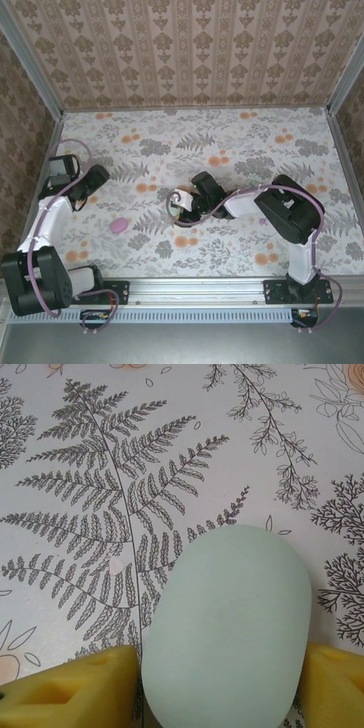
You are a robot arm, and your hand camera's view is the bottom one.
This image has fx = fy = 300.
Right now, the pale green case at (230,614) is 2 cm from the gripper tips.
